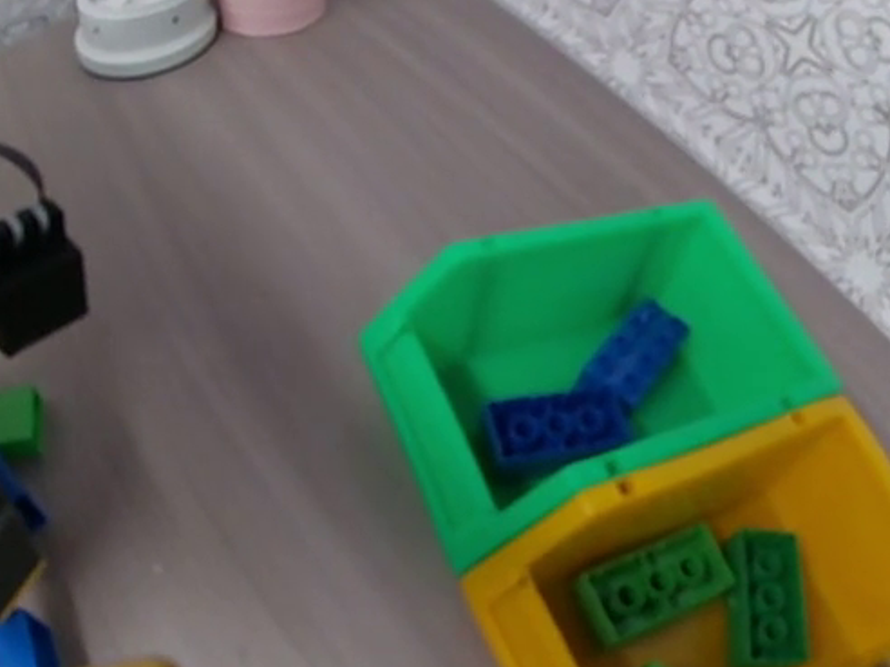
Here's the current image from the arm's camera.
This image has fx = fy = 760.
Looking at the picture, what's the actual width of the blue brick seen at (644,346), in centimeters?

Maybe 3.2 centimeters.

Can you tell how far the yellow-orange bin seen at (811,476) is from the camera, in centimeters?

33.2 centimeters, roughly.

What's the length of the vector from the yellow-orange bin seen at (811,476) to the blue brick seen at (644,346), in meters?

Around 0.107 meters, point to point.

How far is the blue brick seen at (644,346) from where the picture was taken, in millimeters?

Its depth is about 382 millimeters.

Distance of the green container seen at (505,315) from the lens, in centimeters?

It's 36.2 centimeters away.

